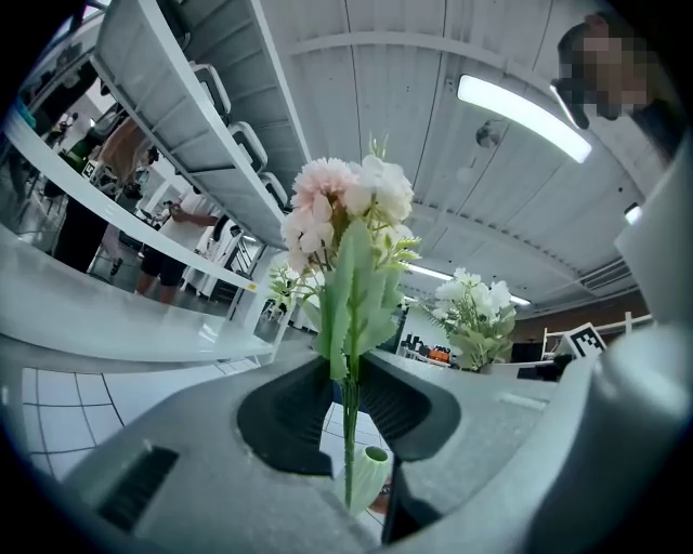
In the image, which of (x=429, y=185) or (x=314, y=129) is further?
(x=429, y=185)

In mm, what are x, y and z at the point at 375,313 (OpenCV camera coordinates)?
(18, 25, 100)

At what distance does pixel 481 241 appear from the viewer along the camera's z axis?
2288 mm

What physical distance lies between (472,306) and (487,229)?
2.63m

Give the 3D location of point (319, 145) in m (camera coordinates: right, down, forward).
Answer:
(-0.327, -1.621, 1.746)

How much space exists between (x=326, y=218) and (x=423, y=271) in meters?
3.54

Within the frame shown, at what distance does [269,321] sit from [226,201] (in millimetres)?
3967

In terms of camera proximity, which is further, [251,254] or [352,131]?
[251,254]

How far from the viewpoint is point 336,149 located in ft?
6.06

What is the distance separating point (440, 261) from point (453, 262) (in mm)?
288

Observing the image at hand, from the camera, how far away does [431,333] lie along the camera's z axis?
4.76 metres

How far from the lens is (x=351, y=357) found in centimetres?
9.8

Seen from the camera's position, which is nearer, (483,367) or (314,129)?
(483,367)

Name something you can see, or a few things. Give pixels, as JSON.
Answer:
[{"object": "small green vase", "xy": [368, 476]}]

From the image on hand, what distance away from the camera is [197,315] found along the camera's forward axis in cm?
102.3

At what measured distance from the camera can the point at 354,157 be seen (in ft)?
6.15

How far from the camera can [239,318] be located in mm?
1423

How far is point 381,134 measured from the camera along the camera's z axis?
4.808ft
